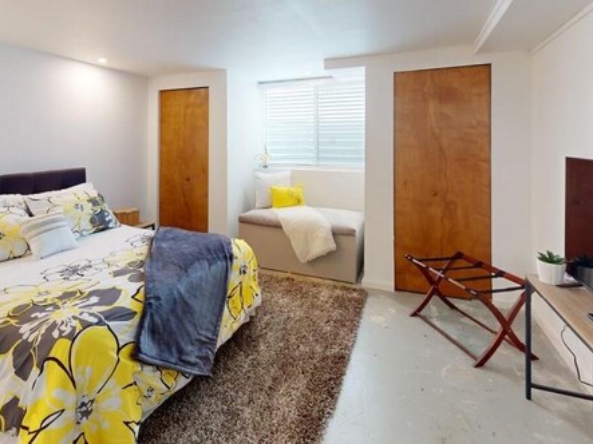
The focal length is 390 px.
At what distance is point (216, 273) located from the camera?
2444mm

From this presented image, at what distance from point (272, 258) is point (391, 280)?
4.17 feet

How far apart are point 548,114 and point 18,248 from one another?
388cm

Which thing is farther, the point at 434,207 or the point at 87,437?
the point at 434,207

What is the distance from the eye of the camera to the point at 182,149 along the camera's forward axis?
4.67 meters

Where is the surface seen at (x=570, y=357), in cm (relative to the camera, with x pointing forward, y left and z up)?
(264, -166, -83)

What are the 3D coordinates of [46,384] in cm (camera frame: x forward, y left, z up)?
(135, 92, -60)

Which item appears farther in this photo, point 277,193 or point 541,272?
point 277,193

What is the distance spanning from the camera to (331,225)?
410 cm

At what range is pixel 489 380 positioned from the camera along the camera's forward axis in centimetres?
245

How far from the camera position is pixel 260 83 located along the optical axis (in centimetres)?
524

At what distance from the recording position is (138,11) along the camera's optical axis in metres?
2.50

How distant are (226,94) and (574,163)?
3.29m

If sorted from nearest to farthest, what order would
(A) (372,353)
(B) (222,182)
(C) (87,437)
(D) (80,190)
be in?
(C) (87,437)
(A) (372,353)
(D) (80,190)
(B) (222,182)

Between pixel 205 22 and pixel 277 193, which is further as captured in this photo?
pixel 277 193

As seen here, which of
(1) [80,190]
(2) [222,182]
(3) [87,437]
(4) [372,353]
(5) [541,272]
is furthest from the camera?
(2) [222,182]

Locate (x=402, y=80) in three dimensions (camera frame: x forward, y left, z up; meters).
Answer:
(3.75, -0.95, 1.29)

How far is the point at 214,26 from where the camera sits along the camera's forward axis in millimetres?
2848

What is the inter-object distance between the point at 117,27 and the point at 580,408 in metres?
3.74

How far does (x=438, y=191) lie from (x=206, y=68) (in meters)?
2.73

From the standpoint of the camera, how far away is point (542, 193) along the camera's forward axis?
3.30 metres

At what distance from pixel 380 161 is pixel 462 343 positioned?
177 centimetres

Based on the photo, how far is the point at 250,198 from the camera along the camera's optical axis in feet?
16.7
